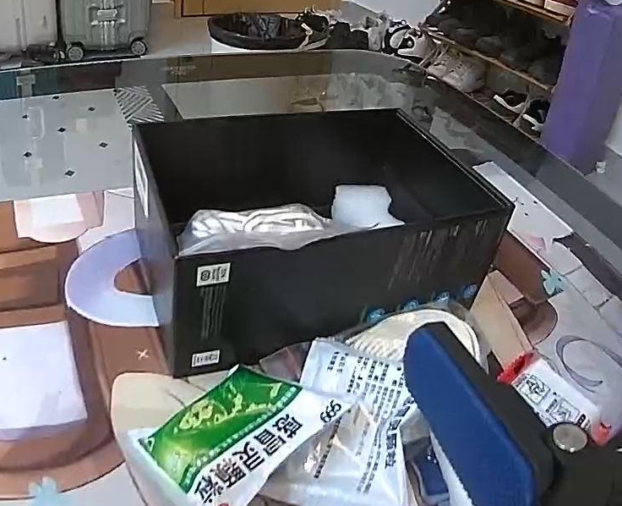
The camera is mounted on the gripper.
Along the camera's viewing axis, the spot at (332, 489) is 19.2 cm out.
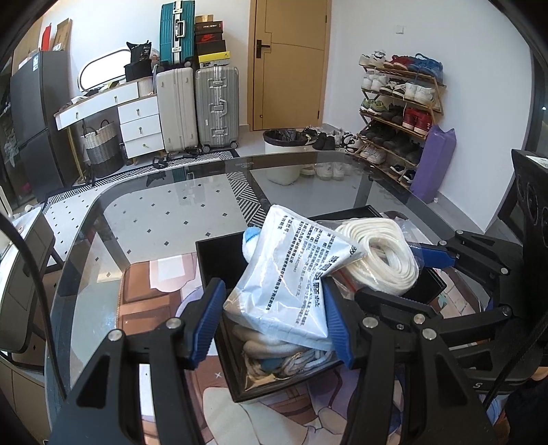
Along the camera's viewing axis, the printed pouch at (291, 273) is 11.9 cm out.
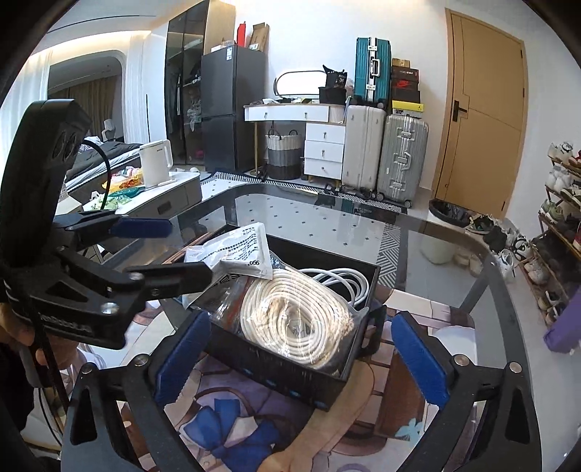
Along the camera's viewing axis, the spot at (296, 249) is 23.5 cm out.
